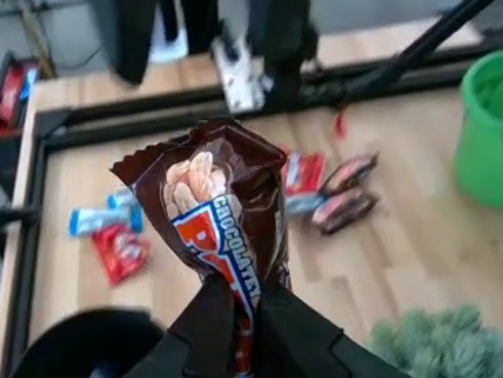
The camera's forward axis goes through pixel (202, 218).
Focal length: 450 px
Estimate where the dark brown candy bar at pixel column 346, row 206 is relative to the camera in 3D, returning x, y, z in centimeters with axes x right, y down, z forward. 17.4, -1.5, 53.8
Using a camera-centered coordinate system with x right, y down, z forward, where is the packet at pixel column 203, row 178, in centimeters? 0.0, -0.9, 9.9
Locate the red candy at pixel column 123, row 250 in 3D relative to the camera. Output x, y, z in centimeters, where the axes are x right, y down, z forward. -9.4, 3.8, 53.5
